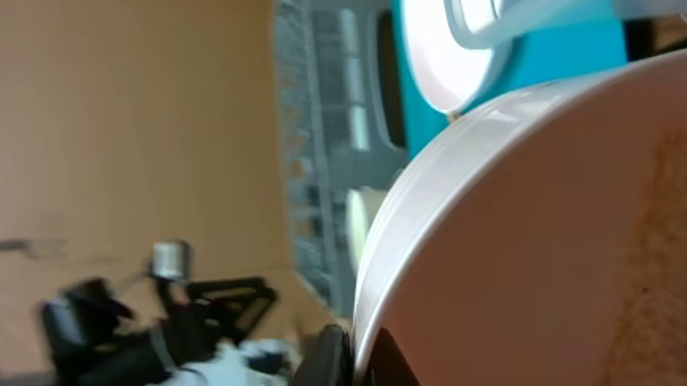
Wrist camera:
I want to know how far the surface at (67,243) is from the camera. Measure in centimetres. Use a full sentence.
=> The camera's distance to the surface at (67,243) comes out to 96.0 cm.
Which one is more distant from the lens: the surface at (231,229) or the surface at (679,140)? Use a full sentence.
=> Between the surface at (231,229) and the surface at (679,140), the object deeper in the scene is the surface at (231,229).
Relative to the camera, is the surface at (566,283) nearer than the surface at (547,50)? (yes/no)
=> Yes.
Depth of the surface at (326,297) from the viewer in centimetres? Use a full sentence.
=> The range from the camera to the surface at (326,297) is 60.1 cm.
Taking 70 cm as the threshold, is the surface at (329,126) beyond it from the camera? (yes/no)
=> No.
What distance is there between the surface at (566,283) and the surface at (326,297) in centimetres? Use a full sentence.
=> Taking depth into account, the surface at (566,283) and the surface at (326,297) are 48.0 cm apart.
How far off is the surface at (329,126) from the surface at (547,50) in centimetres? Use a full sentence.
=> The distance separating the surface at (547,50) and the surface at (329,126) is roughly 27.4 cm.
